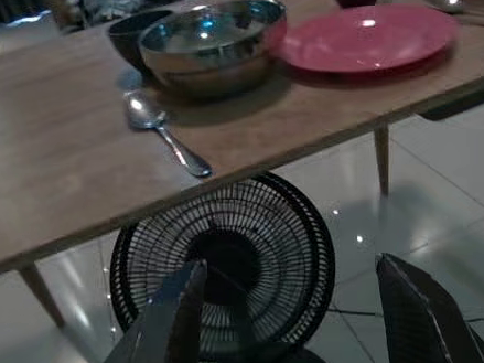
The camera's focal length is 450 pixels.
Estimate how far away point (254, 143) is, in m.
0.387
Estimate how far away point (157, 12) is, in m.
0.614
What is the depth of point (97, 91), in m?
0.547
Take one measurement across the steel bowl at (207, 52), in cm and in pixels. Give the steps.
True size: about 14.9 cm
Opposite edges: (145, 61), (280, 42)
Size in the image = sqrt((280 - 145)^2 + (61 - 42)^2) = 136 px
